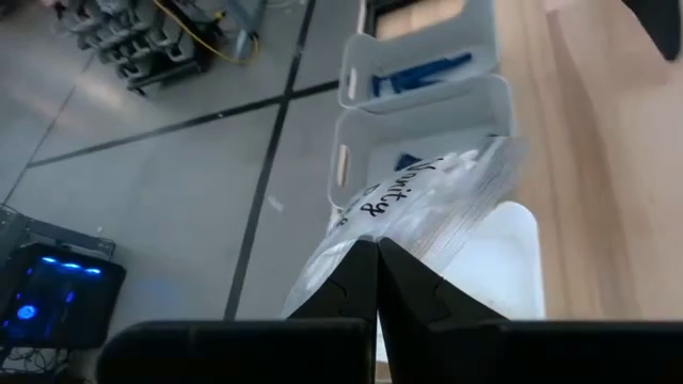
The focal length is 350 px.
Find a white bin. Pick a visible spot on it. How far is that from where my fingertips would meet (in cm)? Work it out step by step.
Where the fingertips would meet: pixel (376, 255), depth ≈ 11.0 cm
White bin: pixel (434, 122), depth ≈ 42.4 cm
Ahead = object depth - fingertip depth = 42.4 - 11.0 = 31.4 cm
Right of the fingertips ≈ 10.1 cm
Down from the fingertips ≈ -10.9 cm
Total distance = sqrt(ahead^2 + right^2 + down^2) = sqrt(31.4^2 + 10.1^2 + (-10.9)^2) = 34.7 cm
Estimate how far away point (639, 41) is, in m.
0.377
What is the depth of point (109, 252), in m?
2.163
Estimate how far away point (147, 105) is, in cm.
289.3
